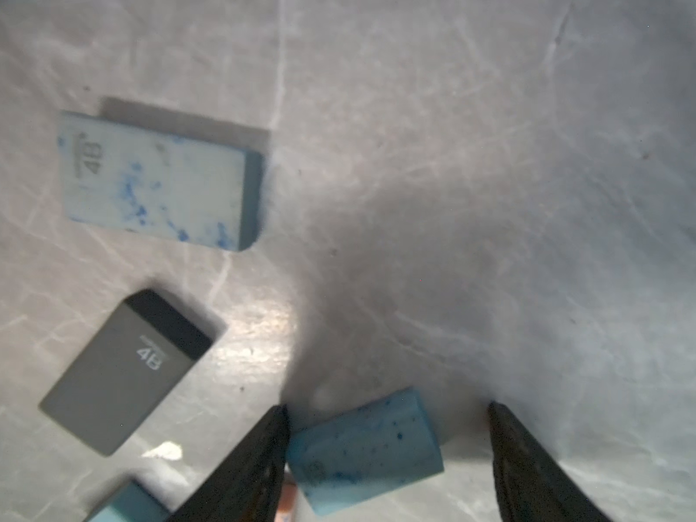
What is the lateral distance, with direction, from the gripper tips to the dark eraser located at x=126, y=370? Left by 3.0 in
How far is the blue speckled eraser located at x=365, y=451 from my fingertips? 0.4 in
